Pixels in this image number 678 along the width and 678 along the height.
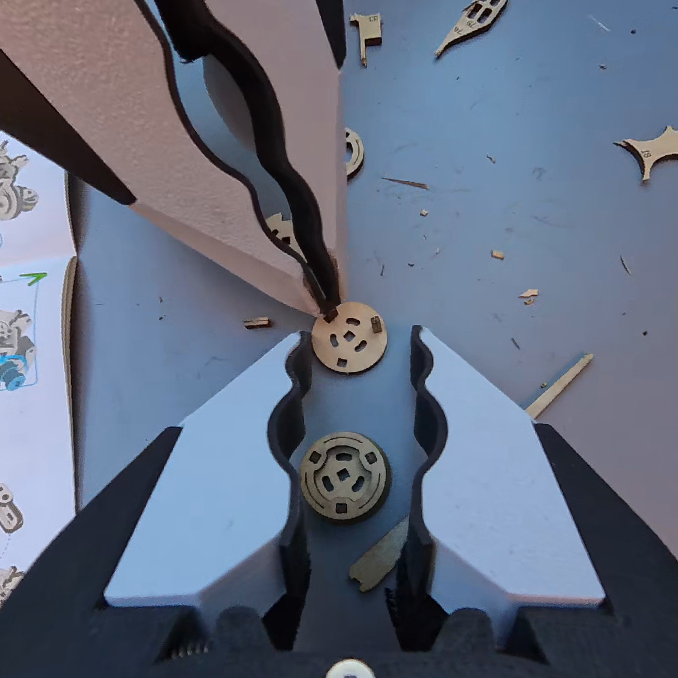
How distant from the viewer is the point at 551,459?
82mm

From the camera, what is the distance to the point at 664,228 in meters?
0.16

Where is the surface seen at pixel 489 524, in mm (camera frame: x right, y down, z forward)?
(25, 30, 70)

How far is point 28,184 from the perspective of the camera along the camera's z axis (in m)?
0.19

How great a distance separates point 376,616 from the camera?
0.12 meters

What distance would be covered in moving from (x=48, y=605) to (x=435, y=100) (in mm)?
201

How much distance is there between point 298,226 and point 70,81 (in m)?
0.06

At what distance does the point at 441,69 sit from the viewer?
7.69 inches

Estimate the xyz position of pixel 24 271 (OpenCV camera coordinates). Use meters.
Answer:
(-0.114, -0.023, 0.173)

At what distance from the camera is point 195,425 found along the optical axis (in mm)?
95

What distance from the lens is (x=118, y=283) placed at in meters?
0.17

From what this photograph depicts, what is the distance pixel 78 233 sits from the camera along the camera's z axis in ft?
0.60

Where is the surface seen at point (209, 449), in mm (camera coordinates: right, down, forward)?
(-25, 22, 89)

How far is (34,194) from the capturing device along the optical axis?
184 millimetres
